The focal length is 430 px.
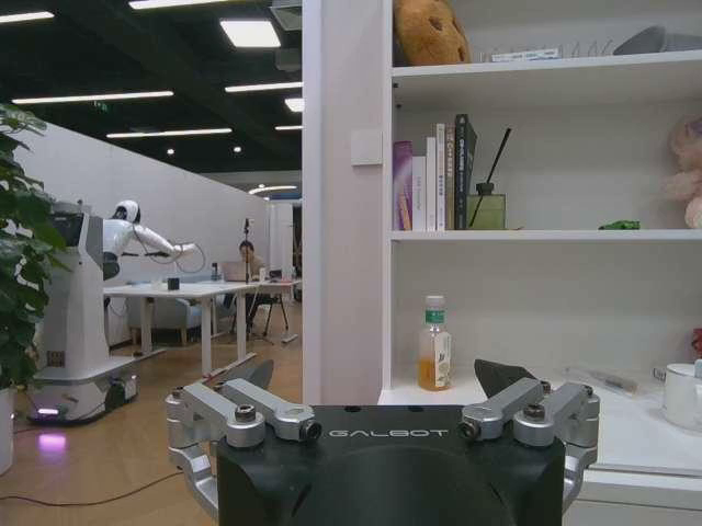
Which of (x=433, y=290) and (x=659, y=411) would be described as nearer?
(x=659, y=411)

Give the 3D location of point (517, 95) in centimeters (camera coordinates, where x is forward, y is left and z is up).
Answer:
(99.8, -38.9, 40.0)

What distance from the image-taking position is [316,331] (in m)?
1.189

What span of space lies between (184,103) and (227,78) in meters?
1.086

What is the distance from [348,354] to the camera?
1196 mm

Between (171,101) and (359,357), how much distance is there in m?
6.941

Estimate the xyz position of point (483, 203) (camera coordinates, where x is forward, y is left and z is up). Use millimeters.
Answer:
(988, -305, 149)

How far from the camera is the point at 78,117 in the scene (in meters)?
6.998

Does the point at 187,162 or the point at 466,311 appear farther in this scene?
the point at 187,162

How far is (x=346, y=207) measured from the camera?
1181 mm

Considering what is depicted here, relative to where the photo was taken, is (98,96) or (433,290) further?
(98,96)

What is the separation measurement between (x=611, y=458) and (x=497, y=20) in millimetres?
1014

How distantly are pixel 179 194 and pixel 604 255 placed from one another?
526.4cm

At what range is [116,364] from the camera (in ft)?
9.224

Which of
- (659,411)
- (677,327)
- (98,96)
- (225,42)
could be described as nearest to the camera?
(659,411)

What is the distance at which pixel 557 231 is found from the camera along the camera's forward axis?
2.833 ft

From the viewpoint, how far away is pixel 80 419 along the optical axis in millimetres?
2539

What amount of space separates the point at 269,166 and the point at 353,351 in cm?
595.1

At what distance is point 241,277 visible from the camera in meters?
4.811

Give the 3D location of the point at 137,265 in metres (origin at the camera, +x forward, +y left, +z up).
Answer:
(4.517, 2.207, 0.027)

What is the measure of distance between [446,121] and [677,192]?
1.788 ft

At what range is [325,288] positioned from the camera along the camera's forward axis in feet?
3.936

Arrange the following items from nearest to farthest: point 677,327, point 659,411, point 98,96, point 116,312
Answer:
point 659,411
point 677,327
point 116,312
point 98,96
